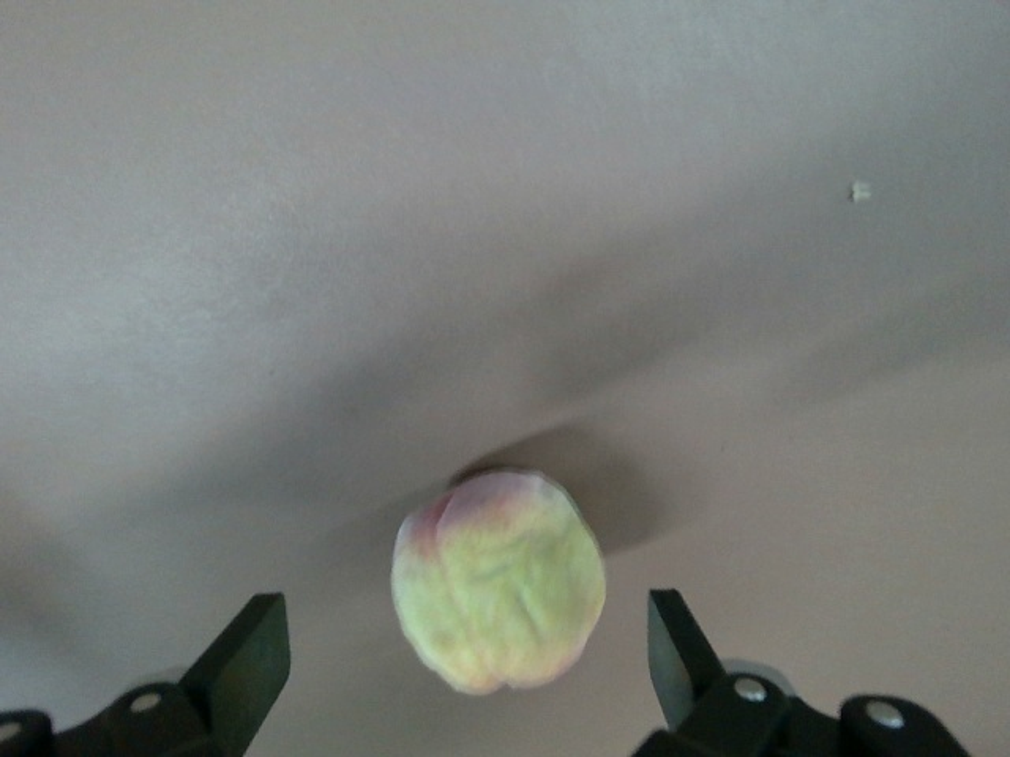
3 cm wide hole, the peach pass or not
Answer yes or no. No.
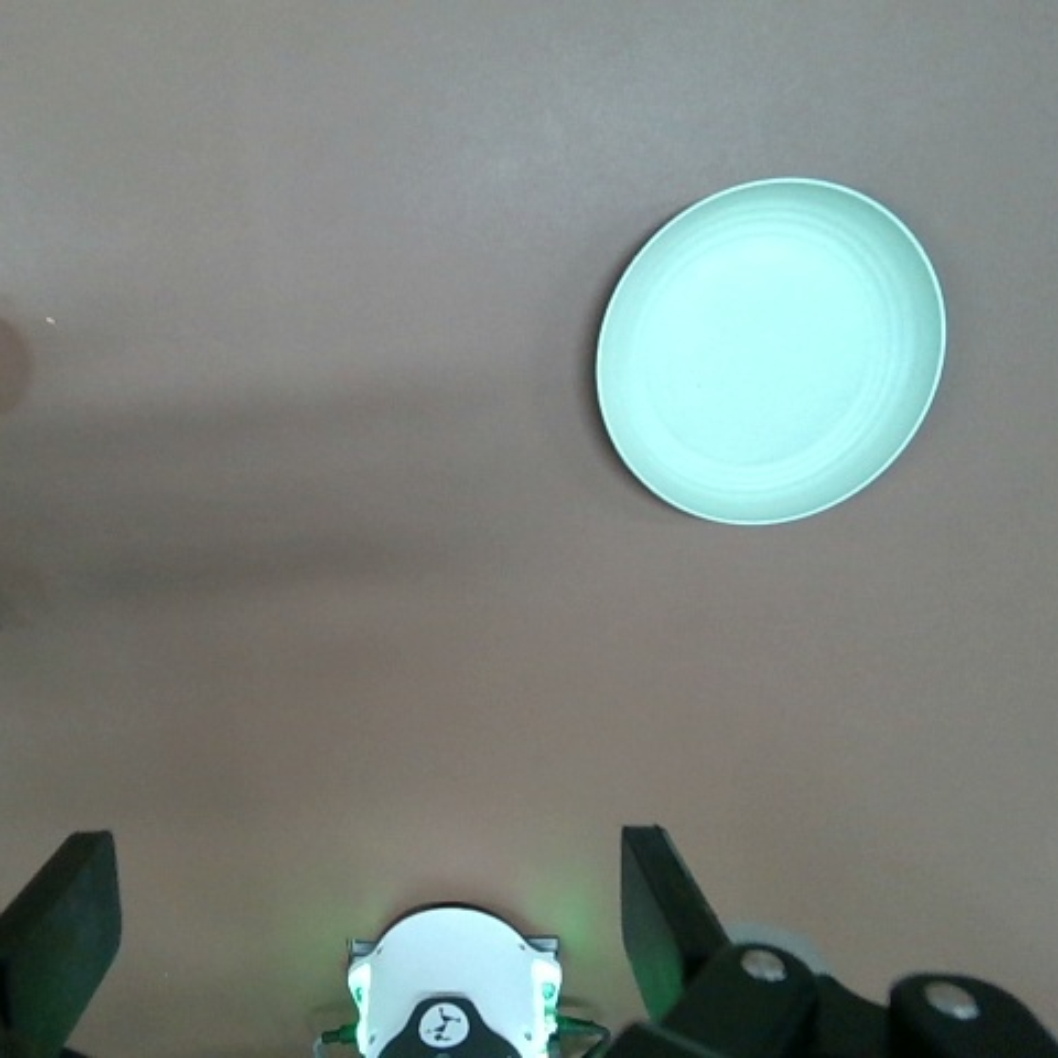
38 cm wide hole, the green plate pass or not
Answer yes or no. Yes.
